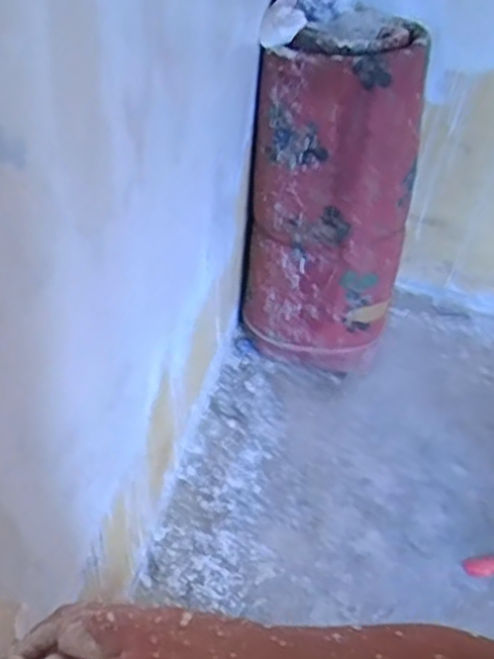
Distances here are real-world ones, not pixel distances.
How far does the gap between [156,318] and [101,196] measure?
1.296 feet

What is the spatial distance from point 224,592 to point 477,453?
0.76 meters

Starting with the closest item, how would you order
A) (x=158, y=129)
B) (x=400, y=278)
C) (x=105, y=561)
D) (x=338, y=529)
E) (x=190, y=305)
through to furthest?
(x=158, y=129)
(x=105, y=561)
(x=190, y=305)
(x=338, y=529)
(x=400, y=278)

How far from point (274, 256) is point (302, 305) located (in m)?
0.15

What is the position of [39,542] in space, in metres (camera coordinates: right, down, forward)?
(-0.270, 0.277, 0.889)

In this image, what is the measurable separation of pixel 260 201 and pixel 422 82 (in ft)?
1.69

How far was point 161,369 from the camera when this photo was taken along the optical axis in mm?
1319

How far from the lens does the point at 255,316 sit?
1.96 meters

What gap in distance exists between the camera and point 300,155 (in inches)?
62.94

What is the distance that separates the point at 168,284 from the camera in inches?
50.22

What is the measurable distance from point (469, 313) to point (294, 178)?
855 mm

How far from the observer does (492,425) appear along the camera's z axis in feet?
6.24

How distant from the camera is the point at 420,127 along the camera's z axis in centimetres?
179.2

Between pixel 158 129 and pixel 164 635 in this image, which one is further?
pixel 158 129

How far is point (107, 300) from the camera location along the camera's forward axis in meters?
1.00

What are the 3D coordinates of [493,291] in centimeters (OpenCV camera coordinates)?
(74.2, -11.3, 217.2)

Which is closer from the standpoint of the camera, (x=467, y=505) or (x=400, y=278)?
(x=467, y=505)

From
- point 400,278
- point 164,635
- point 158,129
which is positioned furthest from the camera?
point 400,278

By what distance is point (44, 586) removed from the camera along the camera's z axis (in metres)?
0.94

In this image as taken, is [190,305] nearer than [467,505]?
Yes

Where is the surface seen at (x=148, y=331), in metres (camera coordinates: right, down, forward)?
(-0.170, 0.004, 1.210)

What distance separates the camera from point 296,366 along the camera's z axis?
1.97 m

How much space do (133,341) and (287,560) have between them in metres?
0.70
